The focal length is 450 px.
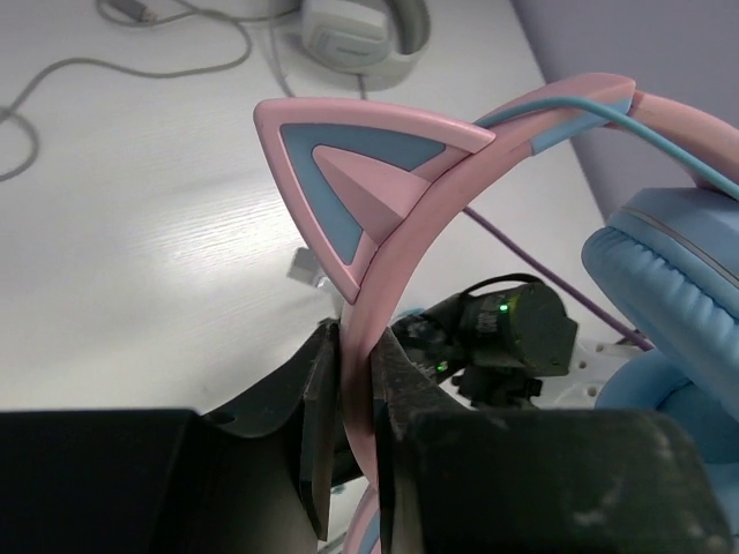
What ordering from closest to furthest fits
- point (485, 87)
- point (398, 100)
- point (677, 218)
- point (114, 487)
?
1. point (114, 487)
2. point (677, 218)
3. point (398, 100)
4. point (485, 87)

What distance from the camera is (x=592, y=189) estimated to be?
0.76 metres

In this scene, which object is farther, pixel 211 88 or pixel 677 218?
pixel 211 88

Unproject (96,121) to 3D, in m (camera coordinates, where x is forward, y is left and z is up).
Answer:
(0.451, 0.279, 0.163)

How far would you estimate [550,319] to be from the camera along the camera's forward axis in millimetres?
311

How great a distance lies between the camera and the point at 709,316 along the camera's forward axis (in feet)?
0.38

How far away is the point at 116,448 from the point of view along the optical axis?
0.03 metres

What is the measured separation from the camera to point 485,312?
30.9cm

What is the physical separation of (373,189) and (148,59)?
495 mm

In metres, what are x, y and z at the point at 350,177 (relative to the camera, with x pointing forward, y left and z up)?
(0.112, 0.006, 0.026)

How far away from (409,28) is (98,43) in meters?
0.39

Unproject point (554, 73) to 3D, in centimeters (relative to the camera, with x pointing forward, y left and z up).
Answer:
(75.5, -30.7, 35.5)

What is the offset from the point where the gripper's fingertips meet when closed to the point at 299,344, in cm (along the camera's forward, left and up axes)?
(34.8, 7.5, -5.1)

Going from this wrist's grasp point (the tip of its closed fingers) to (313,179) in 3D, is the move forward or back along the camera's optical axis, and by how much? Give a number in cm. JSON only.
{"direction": "back", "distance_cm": 3.7}

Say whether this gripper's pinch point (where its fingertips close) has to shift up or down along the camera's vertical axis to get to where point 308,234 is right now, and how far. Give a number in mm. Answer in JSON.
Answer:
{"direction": "up", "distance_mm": 29}

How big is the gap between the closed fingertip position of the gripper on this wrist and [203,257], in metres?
0.37

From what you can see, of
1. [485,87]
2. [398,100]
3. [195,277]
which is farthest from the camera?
[485,87]

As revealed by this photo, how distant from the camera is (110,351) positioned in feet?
1.38

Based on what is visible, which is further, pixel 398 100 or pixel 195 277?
pixel 398 100

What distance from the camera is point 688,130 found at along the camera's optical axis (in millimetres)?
113

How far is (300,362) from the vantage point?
0.351 ft

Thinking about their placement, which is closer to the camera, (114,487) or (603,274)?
(114,487)

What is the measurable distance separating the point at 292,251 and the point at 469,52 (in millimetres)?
441

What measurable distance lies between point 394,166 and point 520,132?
0.03 m

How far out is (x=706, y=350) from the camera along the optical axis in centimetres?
11.5

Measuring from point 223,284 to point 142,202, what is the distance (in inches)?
4.51

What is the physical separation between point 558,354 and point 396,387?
0.25m
